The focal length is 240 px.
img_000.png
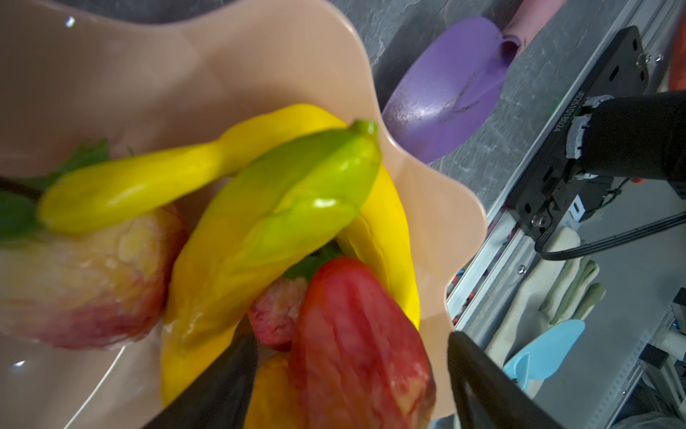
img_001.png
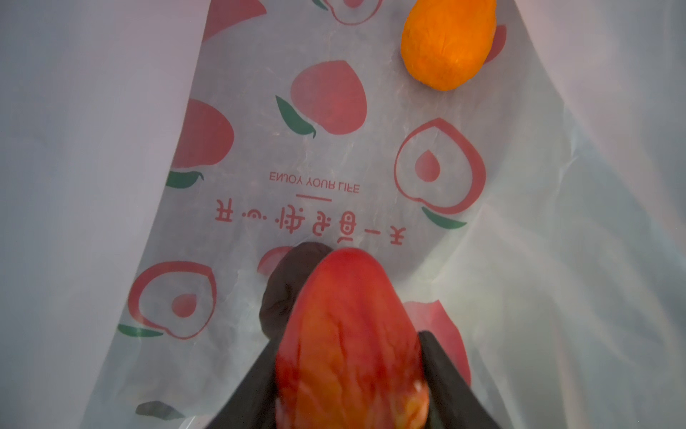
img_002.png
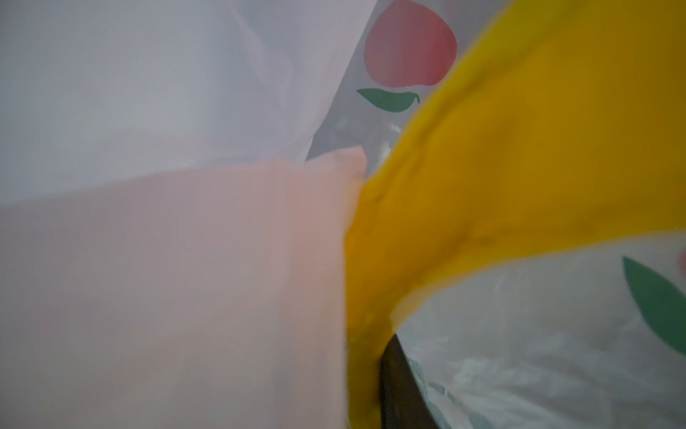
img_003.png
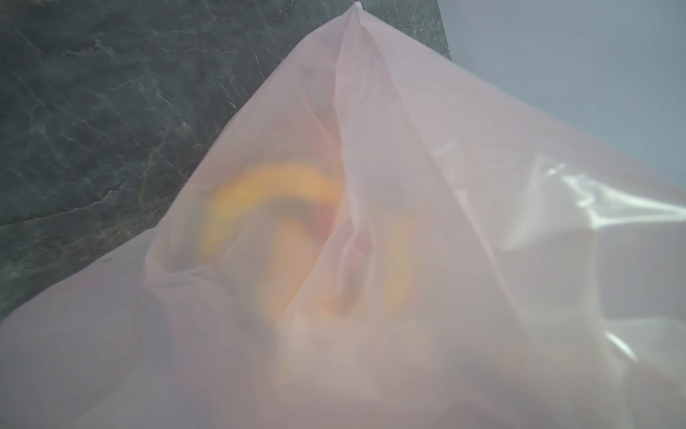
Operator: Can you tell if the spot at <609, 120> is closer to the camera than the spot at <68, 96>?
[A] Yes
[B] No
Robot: B
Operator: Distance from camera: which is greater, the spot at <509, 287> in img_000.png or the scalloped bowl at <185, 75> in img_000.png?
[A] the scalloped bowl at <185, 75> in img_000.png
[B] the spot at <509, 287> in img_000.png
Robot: B
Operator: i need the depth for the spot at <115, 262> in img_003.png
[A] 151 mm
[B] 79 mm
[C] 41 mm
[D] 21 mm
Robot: A
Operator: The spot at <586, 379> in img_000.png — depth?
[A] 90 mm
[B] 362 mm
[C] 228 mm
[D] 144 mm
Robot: B
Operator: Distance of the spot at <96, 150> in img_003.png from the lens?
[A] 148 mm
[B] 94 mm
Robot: A
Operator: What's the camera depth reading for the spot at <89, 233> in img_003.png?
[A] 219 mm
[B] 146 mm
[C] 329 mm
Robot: B
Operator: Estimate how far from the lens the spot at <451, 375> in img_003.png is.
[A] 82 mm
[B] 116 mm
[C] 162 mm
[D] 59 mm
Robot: C
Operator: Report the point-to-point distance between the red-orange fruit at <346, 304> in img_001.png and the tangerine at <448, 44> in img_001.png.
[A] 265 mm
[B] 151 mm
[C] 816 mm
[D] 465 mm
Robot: B
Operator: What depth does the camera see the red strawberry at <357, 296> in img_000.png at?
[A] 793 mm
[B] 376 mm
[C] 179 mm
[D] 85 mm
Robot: D
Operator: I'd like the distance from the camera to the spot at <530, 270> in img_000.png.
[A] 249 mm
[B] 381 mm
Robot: A
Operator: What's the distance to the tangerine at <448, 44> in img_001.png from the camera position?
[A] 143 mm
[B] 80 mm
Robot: A
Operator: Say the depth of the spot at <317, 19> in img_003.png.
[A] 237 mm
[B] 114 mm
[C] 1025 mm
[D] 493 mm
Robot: A
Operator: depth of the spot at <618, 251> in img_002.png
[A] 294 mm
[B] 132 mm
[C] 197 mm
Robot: B
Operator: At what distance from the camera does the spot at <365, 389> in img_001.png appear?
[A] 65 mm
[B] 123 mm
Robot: A
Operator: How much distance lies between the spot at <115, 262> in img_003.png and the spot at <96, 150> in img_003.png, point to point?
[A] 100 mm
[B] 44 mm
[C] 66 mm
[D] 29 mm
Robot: C
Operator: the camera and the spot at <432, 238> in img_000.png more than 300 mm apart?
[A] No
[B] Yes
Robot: A
